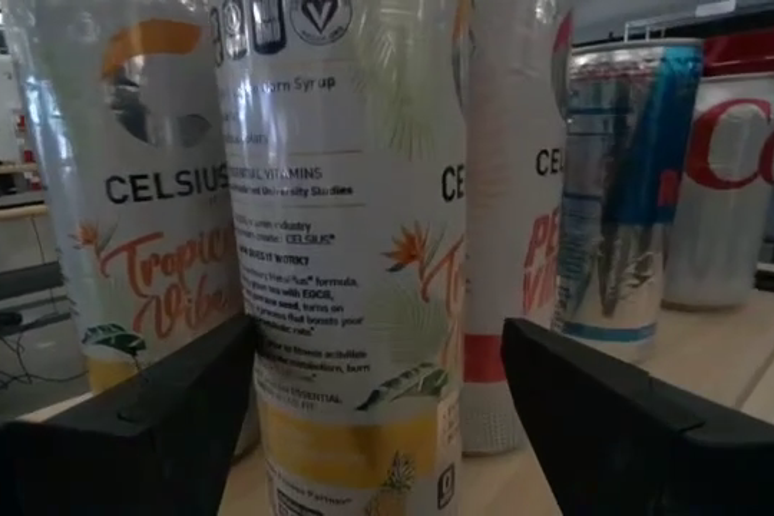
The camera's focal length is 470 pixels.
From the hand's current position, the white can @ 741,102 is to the right.
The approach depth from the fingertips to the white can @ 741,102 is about 13.3 centimeters.
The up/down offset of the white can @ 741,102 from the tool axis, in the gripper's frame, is 5.2 centimeters up.
